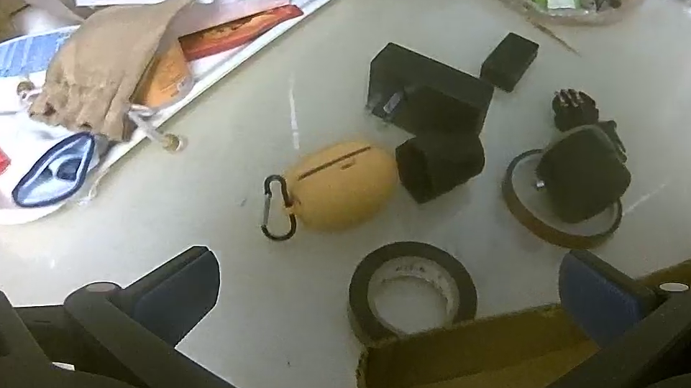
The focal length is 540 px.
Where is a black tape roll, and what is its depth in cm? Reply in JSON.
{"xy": [413, 289], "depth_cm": 30.5}
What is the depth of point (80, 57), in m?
0.316
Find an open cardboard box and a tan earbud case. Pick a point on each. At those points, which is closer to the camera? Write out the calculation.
Open cardboard box: pixel (539, 345), depth ~ 26.5 cm
Tan earbud case: pixel (343, 185), depth ~ 31.7 cm
Depths: 26.5 < 31.7
Closer to the camera: open cardboard box
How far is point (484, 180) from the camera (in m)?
0.381
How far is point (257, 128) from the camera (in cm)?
39.1
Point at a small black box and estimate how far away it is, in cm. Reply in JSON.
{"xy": [510, 62], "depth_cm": 46.2}
